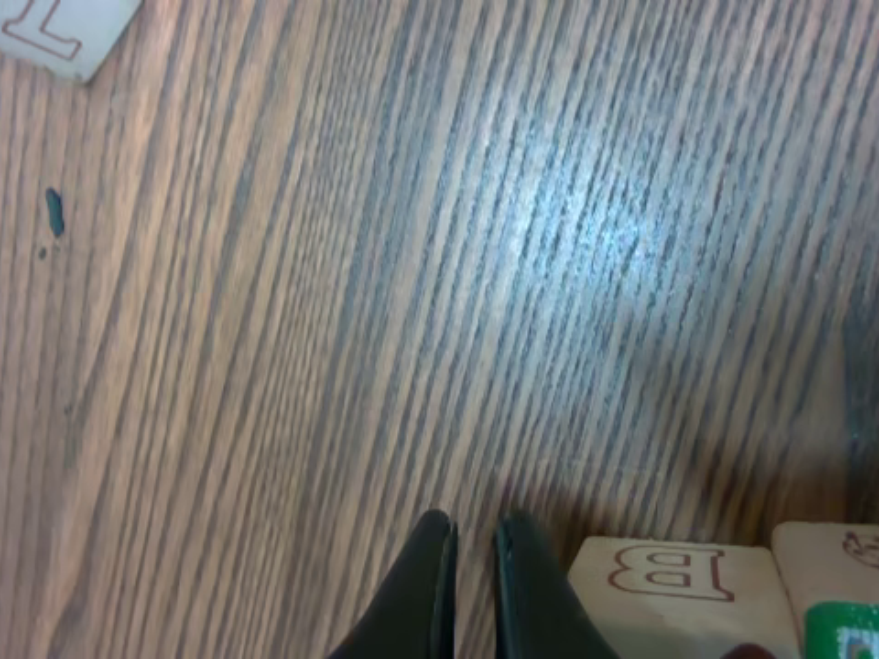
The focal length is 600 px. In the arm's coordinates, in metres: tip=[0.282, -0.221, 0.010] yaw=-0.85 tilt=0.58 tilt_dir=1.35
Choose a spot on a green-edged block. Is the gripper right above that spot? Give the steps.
Green-edged block: at (850, 630)
Spot straight below the gripper: (504, 508)
Gap right in the image: about 0.051 m
Gap up in the image: about 0.000 m
Image right, in the arm's axes = (cos(yaw), sin(yaw)) = (cos(-0.85), sin(-0.85)) = (0.660, -0.751)
Image up, in the arm's axes = (-sin(yaw), cos(yaw)) = (0.751, 0.660)
Move = gap right * image right + gap up * image up = 0.051 * (0.660, -0.751) + 0.000 * (0.751, 0.660) = (0.034, -0.038) m
New position = tip + move = (0.282, -0.221) + (0.034, -0.038) = (0.316, -0.259) m
Distance to move = sqrt(0.034^2 + (-0.038)^2) = 0.051 m
Lined up (within 0.02 m)? 0.051 >= 0.02, so no
